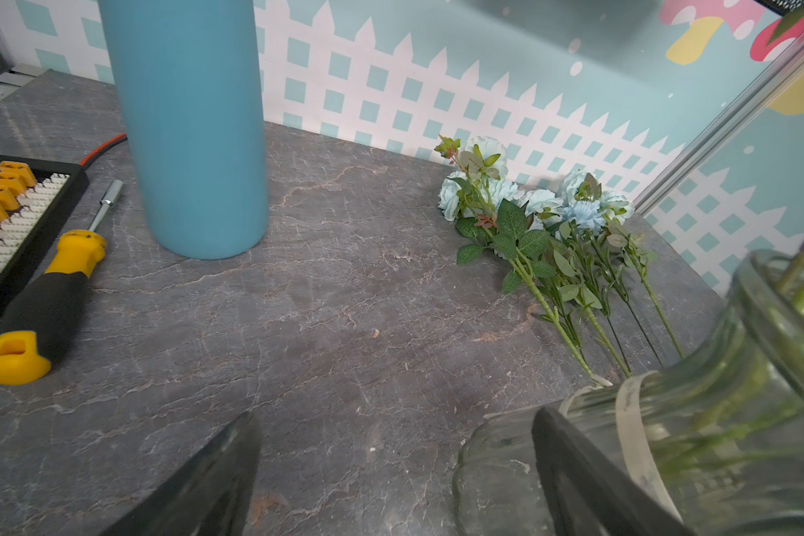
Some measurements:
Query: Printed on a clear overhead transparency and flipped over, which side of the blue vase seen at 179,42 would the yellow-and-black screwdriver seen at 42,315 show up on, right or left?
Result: right
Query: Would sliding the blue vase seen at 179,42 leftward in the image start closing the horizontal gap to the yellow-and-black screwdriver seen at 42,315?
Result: yes
